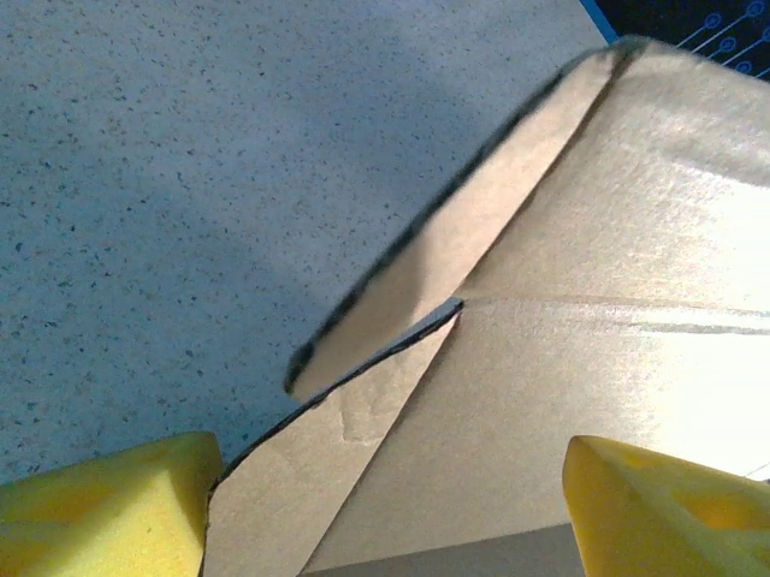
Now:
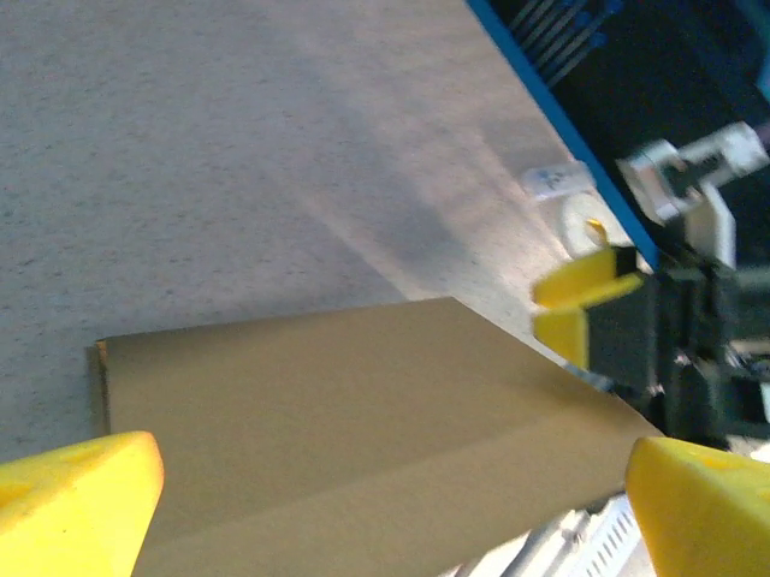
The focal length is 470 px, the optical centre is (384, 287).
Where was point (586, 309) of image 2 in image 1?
out of view
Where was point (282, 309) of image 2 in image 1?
hidden
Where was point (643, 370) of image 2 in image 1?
moved
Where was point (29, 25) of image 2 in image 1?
[268, 166]
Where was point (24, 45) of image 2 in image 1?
[271, 195]
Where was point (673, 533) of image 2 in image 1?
on the gripper
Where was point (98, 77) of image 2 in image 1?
[346, 222]
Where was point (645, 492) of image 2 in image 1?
on the gripper
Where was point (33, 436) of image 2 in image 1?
out of view
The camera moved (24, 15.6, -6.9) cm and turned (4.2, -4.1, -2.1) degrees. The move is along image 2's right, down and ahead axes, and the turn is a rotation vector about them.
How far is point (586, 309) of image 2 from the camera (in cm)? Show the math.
In image 1: out of view, so can't triangulate
Depth ~ 24.9 cm
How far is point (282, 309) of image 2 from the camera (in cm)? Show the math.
In image 1: hidden, so can't triangulate
Depth ~ 39.1 cm
